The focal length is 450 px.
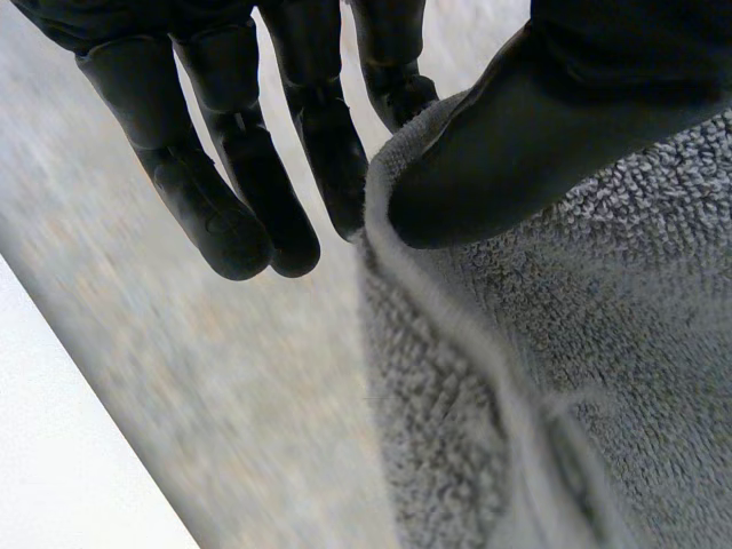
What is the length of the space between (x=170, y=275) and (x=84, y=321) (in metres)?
0.13

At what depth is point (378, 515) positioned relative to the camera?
615 mm

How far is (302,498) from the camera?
1.995 ft

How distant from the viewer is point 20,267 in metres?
0.60

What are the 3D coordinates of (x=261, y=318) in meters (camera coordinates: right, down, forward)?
(-0.144, 0.055, 0.613)

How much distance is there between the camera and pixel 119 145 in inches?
24.01

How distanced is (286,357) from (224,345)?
85 mm

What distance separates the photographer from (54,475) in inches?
20.08

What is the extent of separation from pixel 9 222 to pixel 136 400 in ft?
0.96

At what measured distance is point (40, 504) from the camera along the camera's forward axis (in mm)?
484

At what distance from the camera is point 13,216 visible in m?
0.60

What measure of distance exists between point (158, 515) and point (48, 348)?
0.26 m

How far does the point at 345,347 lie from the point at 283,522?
251 mm

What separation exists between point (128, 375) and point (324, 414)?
0.27 m

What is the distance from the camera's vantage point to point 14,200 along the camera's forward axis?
597 millimetres

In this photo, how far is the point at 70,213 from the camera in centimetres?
60.1

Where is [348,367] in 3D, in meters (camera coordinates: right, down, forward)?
(-0.026, 0.123, 0.620)

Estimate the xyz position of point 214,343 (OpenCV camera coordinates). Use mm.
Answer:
(-207, 89, 608)
